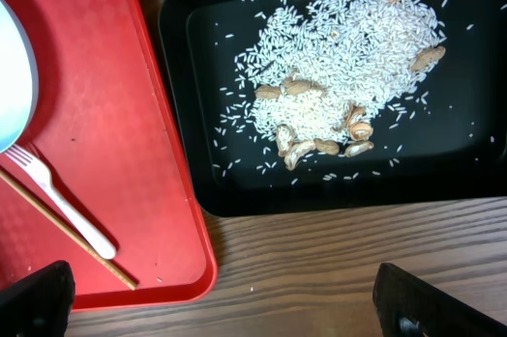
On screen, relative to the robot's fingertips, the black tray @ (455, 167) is higher.
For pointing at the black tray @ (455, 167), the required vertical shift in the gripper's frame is down.
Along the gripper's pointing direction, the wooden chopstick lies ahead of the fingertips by 230 millimeters.
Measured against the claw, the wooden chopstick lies left.
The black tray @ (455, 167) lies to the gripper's right.
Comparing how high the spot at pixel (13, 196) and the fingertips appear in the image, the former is higher.
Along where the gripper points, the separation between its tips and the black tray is 168 millimeters.
